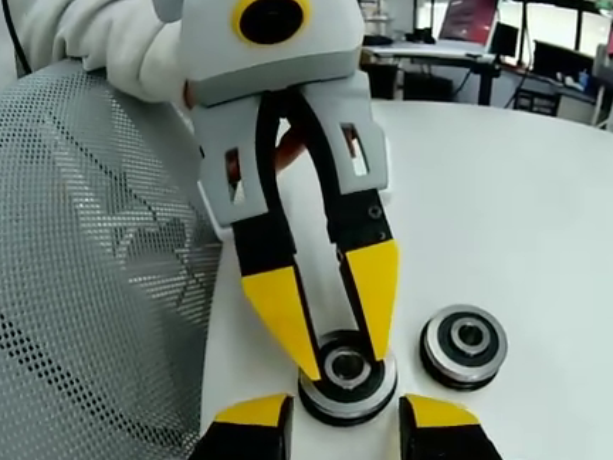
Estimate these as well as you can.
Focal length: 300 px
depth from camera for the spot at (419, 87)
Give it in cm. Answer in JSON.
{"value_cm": 181.0}

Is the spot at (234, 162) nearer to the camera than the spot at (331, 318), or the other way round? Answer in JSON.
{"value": "spot at (234, 162)"}

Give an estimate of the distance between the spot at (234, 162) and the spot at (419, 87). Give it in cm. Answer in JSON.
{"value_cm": 209.3}

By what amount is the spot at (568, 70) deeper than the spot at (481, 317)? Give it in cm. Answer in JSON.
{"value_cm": 128.4}

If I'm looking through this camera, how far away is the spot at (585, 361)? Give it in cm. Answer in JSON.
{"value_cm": 10.5}

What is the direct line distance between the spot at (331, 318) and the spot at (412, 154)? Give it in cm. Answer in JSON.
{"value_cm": 23.4}

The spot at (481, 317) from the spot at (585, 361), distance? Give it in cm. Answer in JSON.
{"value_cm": 8.2}

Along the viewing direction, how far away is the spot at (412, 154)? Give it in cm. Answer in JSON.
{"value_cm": 31.8}

